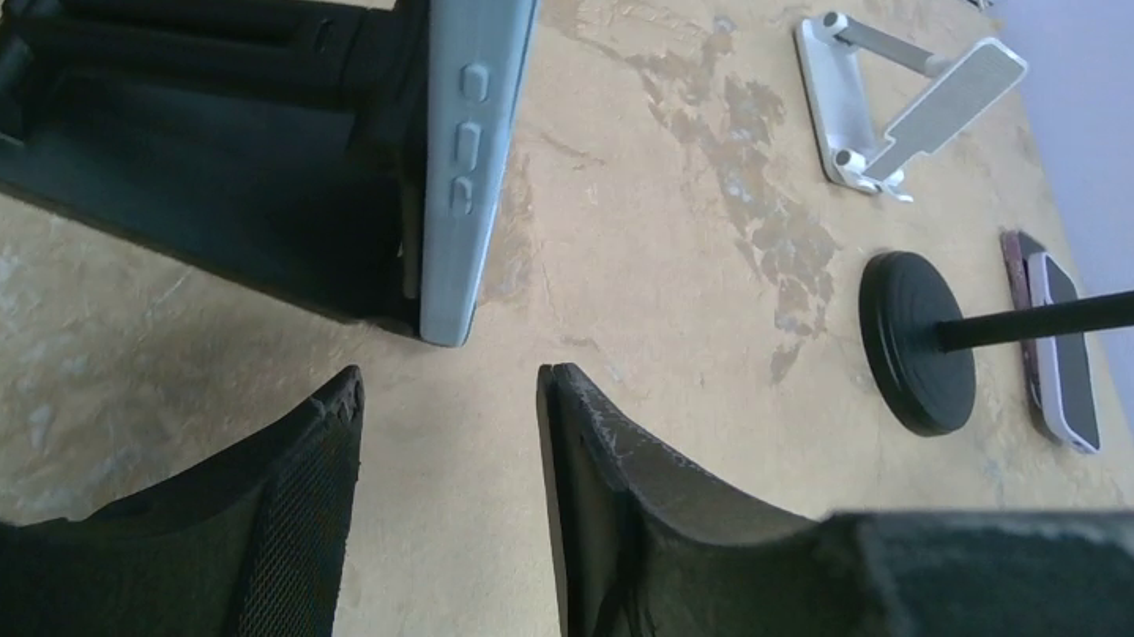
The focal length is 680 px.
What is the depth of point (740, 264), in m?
0.33
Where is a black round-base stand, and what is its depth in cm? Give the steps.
Pixel: (925, 376)
Edge pixels: (891, 253), (940, 434)
Apparent size = √((940 - 891)² + (434 - 253)²) = 188 px
Physical size ≈ 10.7 cm
Depth = focal length × physical size / apparent size = 680 × 10.7 / 188 = 38.7 cm
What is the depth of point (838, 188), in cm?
41.1
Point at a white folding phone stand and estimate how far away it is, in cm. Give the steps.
Pixel: (865, 160)
Edge pixels: (887, 193), (911, 45)
Apparent size = √((911 - 887)² + (193 - 45)²) = 150 px
Physical size ≈ 8.8 cm
Depth = focal length × physical size / apparent size = 680 × 8.8 / 150 = 39.9 cm
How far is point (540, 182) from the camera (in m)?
0.26
